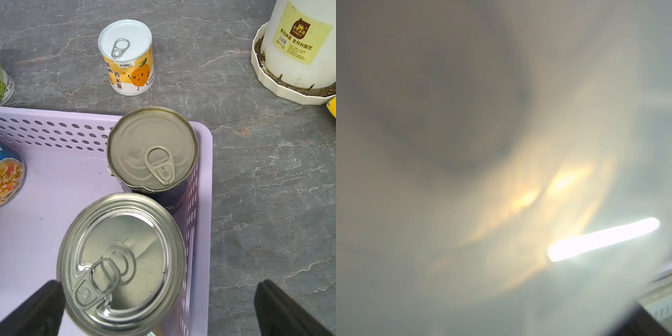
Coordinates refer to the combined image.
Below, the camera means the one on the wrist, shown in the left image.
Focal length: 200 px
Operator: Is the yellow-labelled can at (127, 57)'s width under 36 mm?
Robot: Nope
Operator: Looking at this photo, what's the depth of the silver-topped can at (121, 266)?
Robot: 137 mm
